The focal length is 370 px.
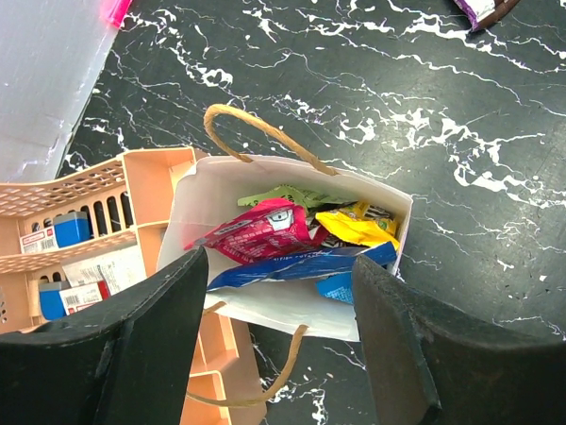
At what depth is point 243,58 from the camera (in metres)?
0.46

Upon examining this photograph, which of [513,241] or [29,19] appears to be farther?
[29,19]

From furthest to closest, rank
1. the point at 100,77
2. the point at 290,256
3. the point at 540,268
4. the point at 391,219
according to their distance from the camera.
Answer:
the point at 100,77
the point at 540,268
the point at 391,219
the point at 290,256

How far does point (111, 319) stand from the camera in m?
0.08

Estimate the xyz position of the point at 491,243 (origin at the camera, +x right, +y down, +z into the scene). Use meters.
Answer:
(0.212, 0.031, 0.372)

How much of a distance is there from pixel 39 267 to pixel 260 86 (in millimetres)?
397

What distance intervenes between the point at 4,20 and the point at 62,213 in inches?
9.74

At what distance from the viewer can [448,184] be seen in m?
0.39

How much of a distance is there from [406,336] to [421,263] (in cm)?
33.2

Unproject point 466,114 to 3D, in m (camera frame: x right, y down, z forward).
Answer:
(0.191, -0.102, 0.384)

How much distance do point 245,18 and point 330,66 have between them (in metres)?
0.13

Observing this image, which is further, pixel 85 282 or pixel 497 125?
pixel 85 282

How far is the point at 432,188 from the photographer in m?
0.39

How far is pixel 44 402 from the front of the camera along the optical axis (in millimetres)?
54

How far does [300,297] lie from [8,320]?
0.44 m

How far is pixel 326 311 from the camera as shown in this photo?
26.9 cm

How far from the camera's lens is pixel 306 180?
28.4cm

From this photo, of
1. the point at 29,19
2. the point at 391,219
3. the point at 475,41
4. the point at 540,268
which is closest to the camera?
the point at 391,219

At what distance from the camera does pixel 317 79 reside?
43.2 cm

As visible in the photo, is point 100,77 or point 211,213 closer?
point 211,213

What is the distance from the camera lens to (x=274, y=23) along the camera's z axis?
45.1cm

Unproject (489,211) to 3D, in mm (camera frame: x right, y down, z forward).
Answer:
(210, -1, 374)

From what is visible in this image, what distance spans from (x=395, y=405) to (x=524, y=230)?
349 millimetres
